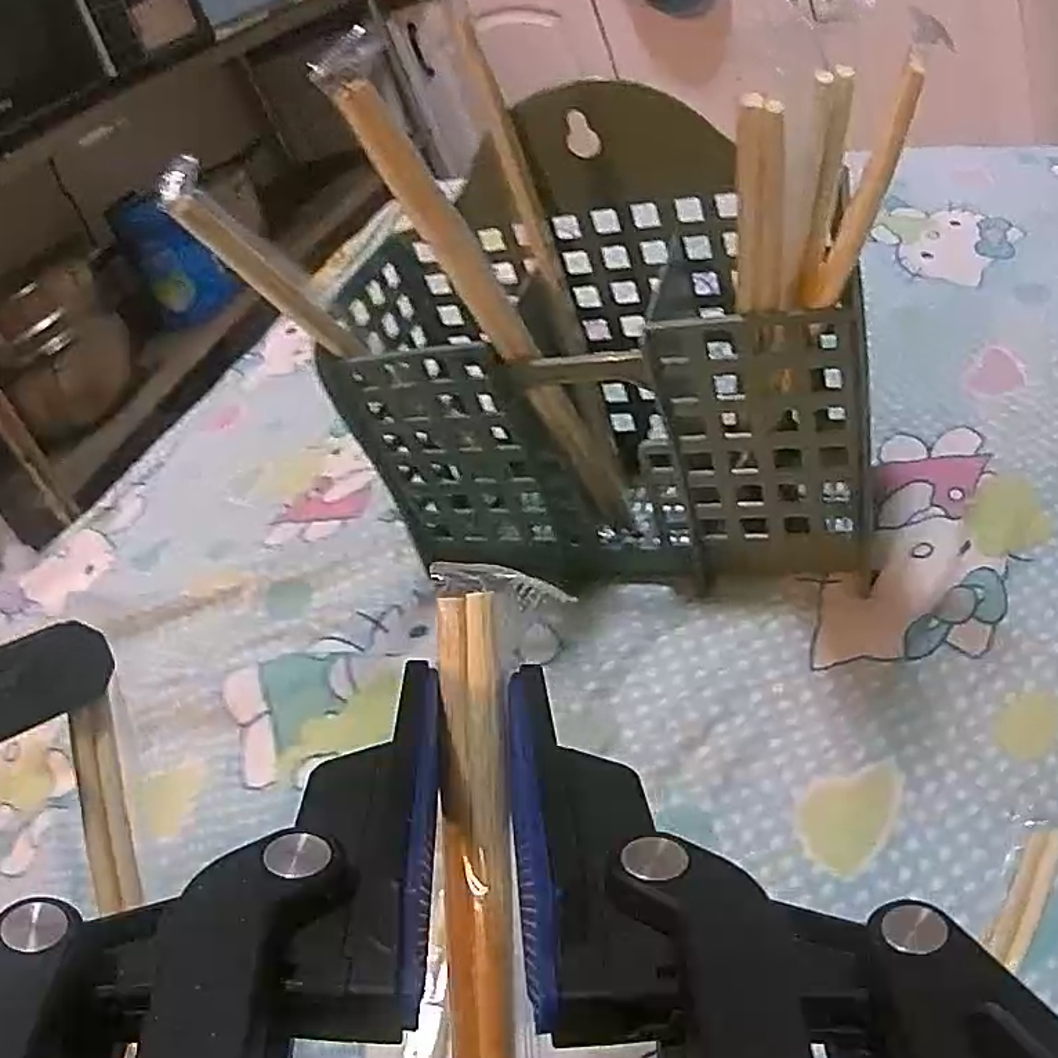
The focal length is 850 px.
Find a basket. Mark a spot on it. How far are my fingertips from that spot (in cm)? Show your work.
Where the fingertips would meet: pixel (479, 717), depth ≈ 12.9 cm
Basket: pixel (736, 426), depth ≈ 25.2 cm
Forward = object depth − fingertip depth = 25.2 − 12.9 = 12.3 cm
Right of the fingertips ≈ 8.0 cm
Down from the fingertips ≈ -5.4 cm
Total distance = √(forward² + right² + down²) = √(12.3² + 8.0² + (-5.4)²) = 15.6 cm
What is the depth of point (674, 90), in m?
1.50
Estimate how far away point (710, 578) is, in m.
0.29
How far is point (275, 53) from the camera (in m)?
1.68
